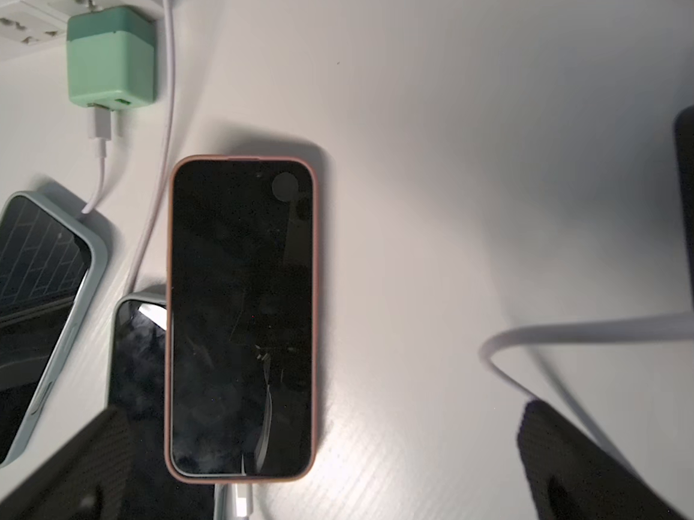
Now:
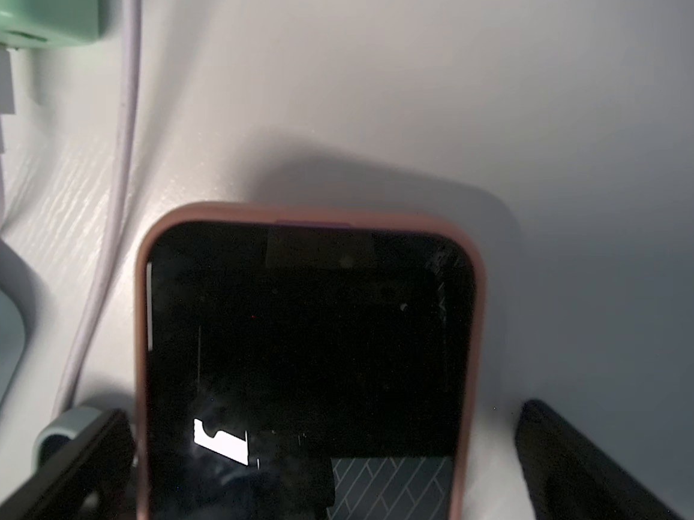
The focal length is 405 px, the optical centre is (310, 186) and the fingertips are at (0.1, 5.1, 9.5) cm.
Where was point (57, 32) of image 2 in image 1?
[137, 99]
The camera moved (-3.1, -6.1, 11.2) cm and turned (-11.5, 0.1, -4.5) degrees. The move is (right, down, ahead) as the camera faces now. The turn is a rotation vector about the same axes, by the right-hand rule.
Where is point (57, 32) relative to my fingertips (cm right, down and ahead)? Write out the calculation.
Match in image 1: (137, 99)
Lens distortion: small
Without the rotation = (137, 99) rotated by (11.5, -0.1, 4.5) degrees = (135, -6)
Parallax in x = 135 − 57 = 78 px
Pixels from centre = 135 − 310 = -175 px
Depth = (focal length × move right − pixels from centre × move ahead) ÷ parallax = (405 × (-3.1) − (-175) × 11.2) ÷ 78 = (-1255.5 − (-1960)) ÷ 78 = 704.5 ÷ 78 = 9.0 cm
Right of the camera ≈ -5.6 cm
Down from the camera ≈ -3.2 cm
Offset = (right, down, depth) − fingertips = (-5.6, -3.2, 9.0) − (0.1, 5.1, 9.5) = (-5.7, -8.3, -0.5) cm
Would the fingertips close on that exact spot? no
